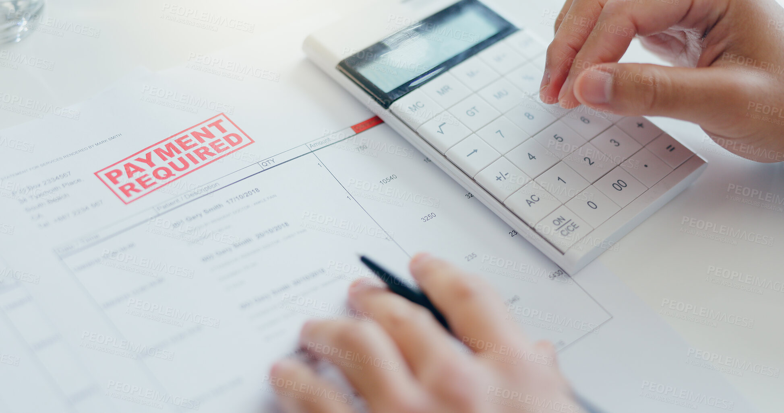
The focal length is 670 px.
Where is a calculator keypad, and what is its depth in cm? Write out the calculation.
Location: (538, 143)
Opposite edges: (416, 89), (644, 190)
Apparent size = sqrt((644 - 416)^2 + (190 - 89)^2) = 249 px
Physical size ≈ 12.1 cm
Depth = focal length * physical size / apparent size = 670 * 12.1 / 249 = 32.6 cm
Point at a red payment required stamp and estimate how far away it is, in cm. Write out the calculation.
Location: (173, 157)
Opposite edges: (107, 185), (240, 129)
Apparent size = sqrt((240 - 107)^2 + (185 - 129)^2) = 144 px
Physical size ≈ 6.8 cm
Depth = focal length * physical size / apparent size = 670 * 6.8 / 144 = 31.6 cm
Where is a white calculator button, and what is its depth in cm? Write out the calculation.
Location: (563, 228)
Opposite edges: (535, 227), (592, 229)
Apparent size = sqrt((592 - 535)^2 + (229 - 227)^2) = 57 px
Physical size ≈ 2.5 cm
Depth = focal length * physical size / apparent size = 670 * 2.5 / 57 = 29.4 cm
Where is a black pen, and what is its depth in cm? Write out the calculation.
Location: (404, 290)
Opposite edges: (360, 256), (451, 330)
Apparent size = sqrt((451 - 360)^2 + (330 - 256)^2) = 117 px
Physical size ≈ 4.9 cm
Depth = focal length * physical size / apparent size = 670 * 4.9 / 117 = 28.1 cm
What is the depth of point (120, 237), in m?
0.285
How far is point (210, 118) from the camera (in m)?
0.334
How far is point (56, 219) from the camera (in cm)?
28.7
